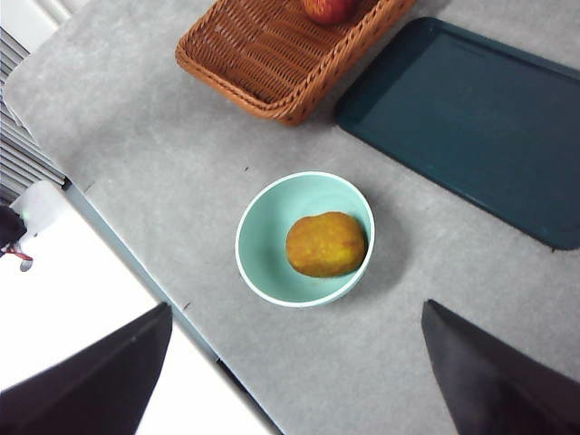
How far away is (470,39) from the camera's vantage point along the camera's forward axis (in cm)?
43.1

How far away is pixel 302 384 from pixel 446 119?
284mm

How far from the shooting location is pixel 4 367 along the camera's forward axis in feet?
1.428

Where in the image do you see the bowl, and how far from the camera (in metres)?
(272, 244), 0.386 metres

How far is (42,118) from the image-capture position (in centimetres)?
60.0

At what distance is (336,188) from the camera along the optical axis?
14.40 inches

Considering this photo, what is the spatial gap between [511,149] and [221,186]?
29.2cm

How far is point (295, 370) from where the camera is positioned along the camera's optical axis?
1.153ft

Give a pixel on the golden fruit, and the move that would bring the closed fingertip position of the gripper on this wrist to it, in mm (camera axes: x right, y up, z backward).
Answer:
[326, 242], offset (24, 8, -217)

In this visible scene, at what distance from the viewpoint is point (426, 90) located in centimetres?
42.5

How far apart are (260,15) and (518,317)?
17.58 inches

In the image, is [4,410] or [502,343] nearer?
[4,410]

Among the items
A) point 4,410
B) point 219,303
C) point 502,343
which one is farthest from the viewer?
point 219,303

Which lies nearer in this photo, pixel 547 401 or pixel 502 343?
pixel 547 401

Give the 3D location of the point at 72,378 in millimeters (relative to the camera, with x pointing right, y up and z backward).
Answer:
(-44, -32, -81)

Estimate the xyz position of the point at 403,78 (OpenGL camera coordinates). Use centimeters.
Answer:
(11.4, 14.8, -44.0)

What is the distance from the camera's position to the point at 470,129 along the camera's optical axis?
0.392 meters

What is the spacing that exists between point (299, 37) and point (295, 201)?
0.236m

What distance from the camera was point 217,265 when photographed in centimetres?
41.7
